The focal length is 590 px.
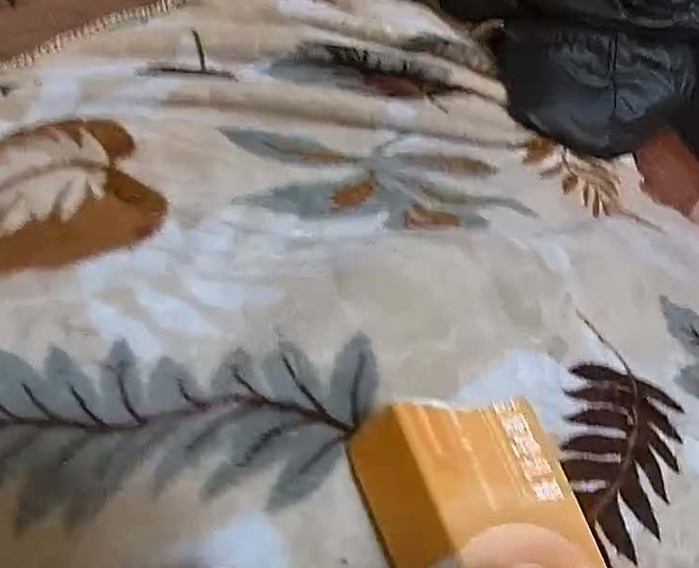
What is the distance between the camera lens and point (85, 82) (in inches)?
12.01

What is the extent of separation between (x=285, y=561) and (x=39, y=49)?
0.390 m

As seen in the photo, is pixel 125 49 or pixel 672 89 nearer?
pixel 125 49

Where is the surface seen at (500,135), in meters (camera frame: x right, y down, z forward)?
(0.104, -0.110, 0.402)

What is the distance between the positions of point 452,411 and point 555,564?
0.169ft

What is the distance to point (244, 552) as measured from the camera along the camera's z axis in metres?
0.132

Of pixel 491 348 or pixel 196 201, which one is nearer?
pixel 491 348

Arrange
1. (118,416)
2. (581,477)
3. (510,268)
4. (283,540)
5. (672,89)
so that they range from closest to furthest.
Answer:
(283,540) < (118,416) < (581,477) < (510,268) < (672,89)

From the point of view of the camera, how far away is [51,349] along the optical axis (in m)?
0.174

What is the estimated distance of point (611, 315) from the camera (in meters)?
0.276

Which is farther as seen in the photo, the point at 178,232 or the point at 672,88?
the point at 672,88

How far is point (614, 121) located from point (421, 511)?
40.6 centimetres

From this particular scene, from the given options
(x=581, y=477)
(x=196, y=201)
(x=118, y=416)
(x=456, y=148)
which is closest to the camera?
(x=118, y=416)

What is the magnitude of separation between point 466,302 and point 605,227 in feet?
0.657

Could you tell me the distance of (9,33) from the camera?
36.7cm

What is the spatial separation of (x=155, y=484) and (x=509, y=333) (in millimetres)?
142

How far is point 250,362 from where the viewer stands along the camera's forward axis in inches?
6.86

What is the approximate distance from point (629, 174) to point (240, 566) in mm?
457

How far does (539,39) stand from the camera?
0.446m

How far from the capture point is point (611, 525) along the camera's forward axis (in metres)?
0.176

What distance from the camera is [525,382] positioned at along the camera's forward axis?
211 millimetres

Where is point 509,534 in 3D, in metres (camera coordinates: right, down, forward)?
(0.041, 0.062, 0.133)

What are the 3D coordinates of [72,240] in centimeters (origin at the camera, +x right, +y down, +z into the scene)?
(-10.8, -2.2, 21.3)
